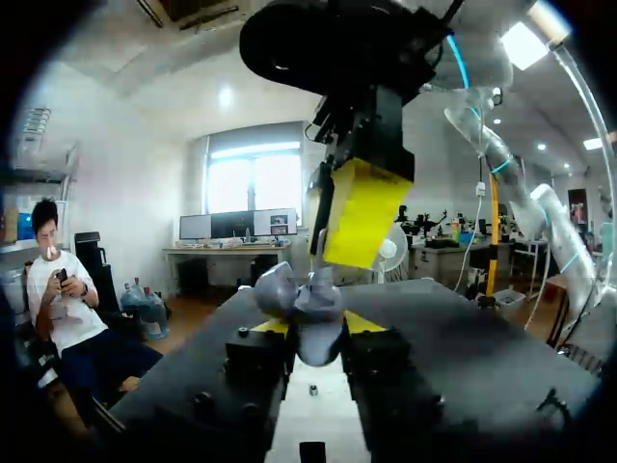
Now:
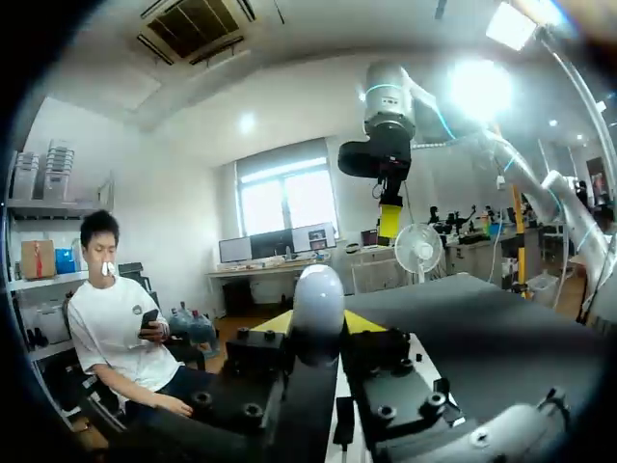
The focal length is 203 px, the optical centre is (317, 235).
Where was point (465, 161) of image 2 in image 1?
[442, 167]
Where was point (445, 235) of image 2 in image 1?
[412, 236]
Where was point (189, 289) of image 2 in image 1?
[144, 265]
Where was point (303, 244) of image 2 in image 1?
[263, 228]
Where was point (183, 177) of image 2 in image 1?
[153, 147]
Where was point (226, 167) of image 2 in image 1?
[197, 141]
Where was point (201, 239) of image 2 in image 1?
[163, 213]
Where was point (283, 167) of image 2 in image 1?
[255, 147]
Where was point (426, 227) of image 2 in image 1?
[393, 225]
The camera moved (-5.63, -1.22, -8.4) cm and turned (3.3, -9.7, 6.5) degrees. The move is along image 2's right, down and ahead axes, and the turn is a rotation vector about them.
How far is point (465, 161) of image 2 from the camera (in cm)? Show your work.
In image 1: (442, 167)
Lens distortion: too large to triangulate
Depth by eye ≈ 238.5 cm
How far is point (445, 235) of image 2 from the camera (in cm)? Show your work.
In image 1: (412, 236)
Lens distortion: too large to triangulate
Depth by eye ≈ 167.3 cm
